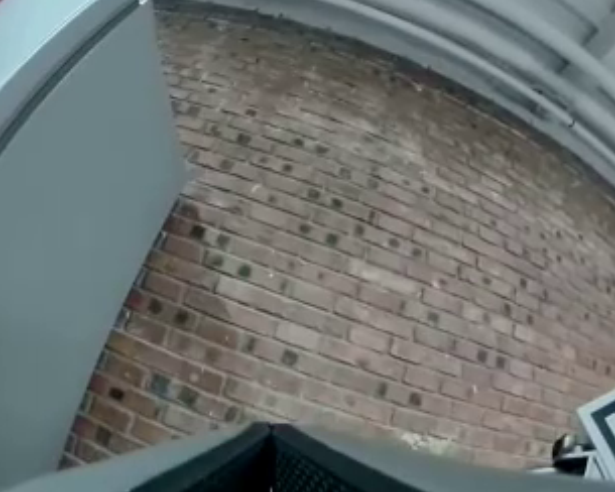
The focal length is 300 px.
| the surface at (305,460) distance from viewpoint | 7.6 cm |
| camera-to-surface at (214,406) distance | 66.4 cm |
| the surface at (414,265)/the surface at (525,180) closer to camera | the surface at (414,265) |
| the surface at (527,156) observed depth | 131.3 cm |
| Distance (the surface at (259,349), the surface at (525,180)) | 132.7 cm |
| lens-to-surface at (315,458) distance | 7.4 cm |
